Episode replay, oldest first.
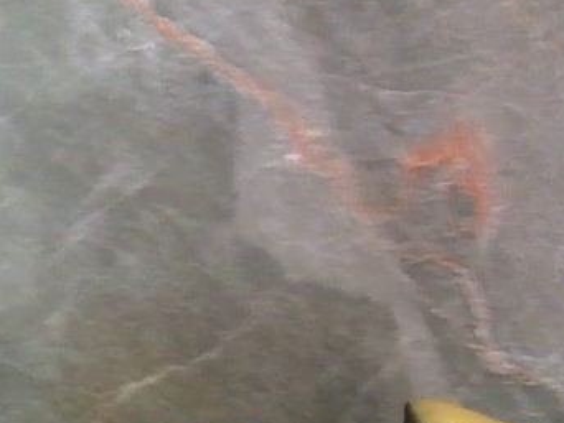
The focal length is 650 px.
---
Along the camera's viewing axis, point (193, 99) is eighty-eight millimetres out.
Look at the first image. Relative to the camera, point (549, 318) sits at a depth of one hundred three millimetres.
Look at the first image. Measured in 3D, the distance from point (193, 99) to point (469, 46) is forty-two millimetres.
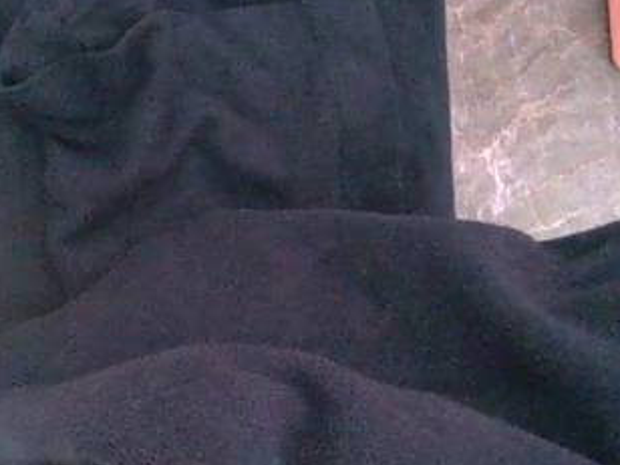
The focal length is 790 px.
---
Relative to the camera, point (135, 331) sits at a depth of two hundred twenty millimetres.
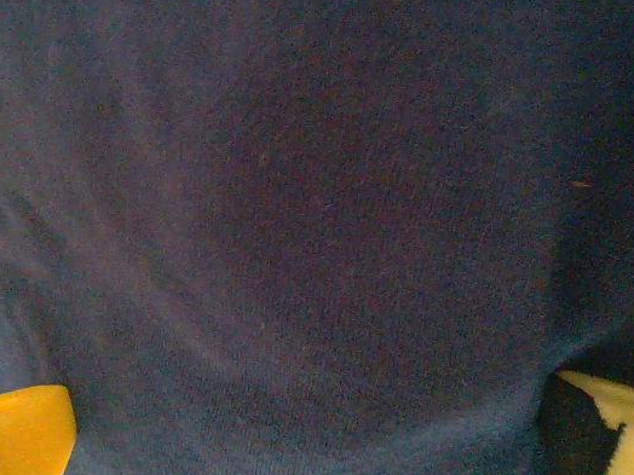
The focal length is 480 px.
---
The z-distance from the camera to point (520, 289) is eighty-eight millimetres.
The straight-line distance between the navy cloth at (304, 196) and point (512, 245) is forty millimetres.
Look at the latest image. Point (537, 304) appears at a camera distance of eighty-eight millimetres.
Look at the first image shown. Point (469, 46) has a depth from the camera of ninety-six millimetres.
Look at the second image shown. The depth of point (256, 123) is two hundred seventy-eight millimetres.
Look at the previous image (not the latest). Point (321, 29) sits two hundred ninety-two millimetres from the camera.
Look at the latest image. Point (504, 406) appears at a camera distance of ninety-three millimetres.
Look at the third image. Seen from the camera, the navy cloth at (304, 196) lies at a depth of ninety-five millimetres.
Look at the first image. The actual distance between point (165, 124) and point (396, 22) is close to thirty-seven millimetres.
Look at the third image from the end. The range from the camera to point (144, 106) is eighty-seven millimetres.
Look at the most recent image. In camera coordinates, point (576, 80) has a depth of seventy-eight millimetres.
